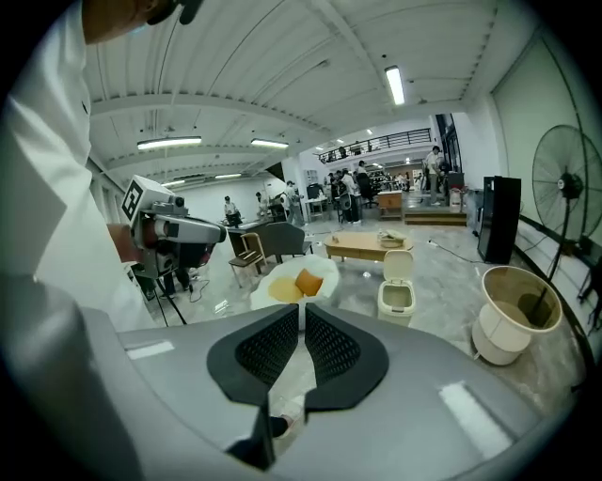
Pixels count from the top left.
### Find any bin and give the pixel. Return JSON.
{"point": [398, 293]}

